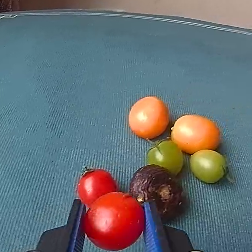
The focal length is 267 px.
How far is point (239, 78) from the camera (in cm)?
35.9
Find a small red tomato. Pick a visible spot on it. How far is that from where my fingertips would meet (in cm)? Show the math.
Where the fingertips would meet: at (111, 211), depth ~ 13.1 cm
Small red tomato: at (96, 185), depth ~ 18.3 cm
Ahead = object depth - fingertip depth = 18.3 - 13.1 = 5.2 cm
Right of the fingertips ~ -1.1 cm
Down from the fingertips ~ -0.5 cm
Total distance = sqrt(ahead**2 + right**2 + down**2) = sqrt(5.2**2 + (-1.1)**2 + (-0.5)**2) = 5.3 cm
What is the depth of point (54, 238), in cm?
9.4
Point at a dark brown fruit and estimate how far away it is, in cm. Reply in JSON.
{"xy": [157, 192], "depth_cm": 18.1}
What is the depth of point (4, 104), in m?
0.270
